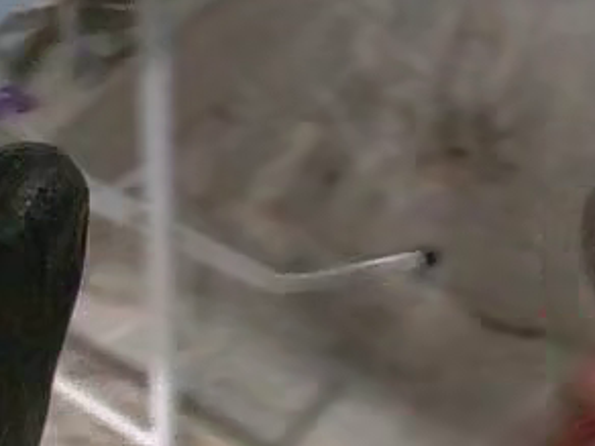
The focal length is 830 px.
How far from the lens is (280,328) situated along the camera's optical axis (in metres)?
1.060

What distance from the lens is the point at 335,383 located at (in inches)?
38.82

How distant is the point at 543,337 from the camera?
0.959 meters

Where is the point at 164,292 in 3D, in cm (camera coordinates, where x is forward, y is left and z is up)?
(74.3, 11.8, -6.0)

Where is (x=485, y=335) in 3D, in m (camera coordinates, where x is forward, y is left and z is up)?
(0.978, -0.218, -0.128)

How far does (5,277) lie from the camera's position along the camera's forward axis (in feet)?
0.244

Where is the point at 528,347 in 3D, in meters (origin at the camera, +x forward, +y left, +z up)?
(0.953, -0.261, -0.139)

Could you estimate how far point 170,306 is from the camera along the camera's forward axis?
0.748 metres

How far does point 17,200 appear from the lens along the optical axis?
0.267ft

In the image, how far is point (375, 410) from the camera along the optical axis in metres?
0.950

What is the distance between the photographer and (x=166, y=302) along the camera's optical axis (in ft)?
2.447

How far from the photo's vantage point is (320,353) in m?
1.020
